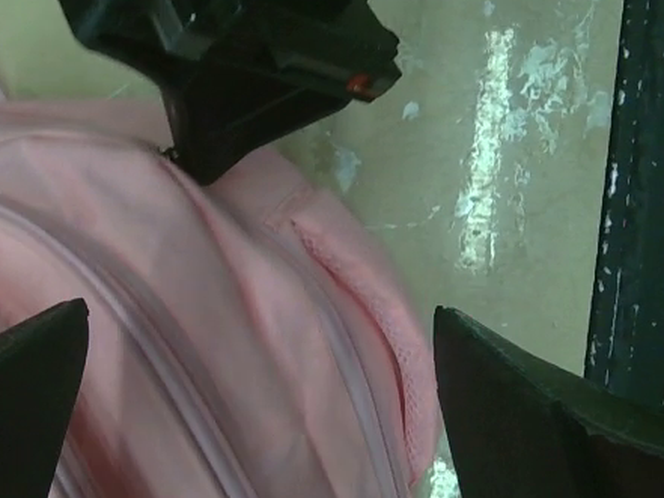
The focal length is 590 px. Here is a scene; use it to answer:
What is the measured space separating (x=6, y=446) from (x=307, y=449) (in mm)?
133

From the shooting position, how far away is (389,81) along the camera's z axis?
17.9cm

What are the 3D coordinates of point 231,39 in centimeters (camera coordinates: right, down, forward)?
(-2.6, -5.3, 14.4)

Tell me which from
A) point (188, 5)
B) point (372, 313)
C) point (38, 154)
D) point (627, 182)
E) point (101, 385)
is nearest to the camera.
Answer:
point (188, 5)

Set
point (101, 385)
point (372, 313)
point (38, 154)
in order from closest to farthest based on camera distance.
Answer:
point (101, 385) → point (38, 154) → point (372, 313)

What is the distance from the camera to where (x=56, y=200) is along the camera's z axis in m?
0.189

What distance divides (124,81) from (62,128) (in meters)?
0.137

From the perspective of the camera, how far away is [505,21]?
1.062 feet

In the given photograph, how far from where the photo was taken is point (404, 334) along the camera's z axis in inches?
10.09

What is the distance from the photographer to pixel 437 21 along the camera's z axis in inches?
12.78

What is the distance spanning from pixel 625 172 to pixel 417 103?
117 mm

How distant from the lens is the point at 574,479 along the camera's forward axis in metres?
0.078

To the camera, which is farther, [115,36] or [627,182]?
[627,182]

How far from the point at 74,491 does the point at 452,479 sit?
0.227 meters

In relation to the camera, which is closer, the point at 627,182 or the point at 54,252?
the point at 54,252

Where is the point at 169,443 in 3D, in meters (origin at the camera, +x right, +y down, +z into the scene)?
(-0.049, 0.059, 0.176)

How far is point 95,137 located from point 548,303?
24.8cm

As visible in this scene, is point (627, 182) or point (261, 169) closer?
point (261, 169)

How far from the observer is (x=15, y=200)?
0.186 metres

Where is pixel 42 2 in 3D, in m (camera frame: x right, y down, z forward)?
(-0.171, -0.146, 0.328)

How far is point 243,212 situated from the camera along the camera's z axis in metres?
0.232

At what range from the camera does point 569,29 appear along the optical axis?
0.323 m

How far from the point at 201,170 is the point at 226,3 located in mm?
114
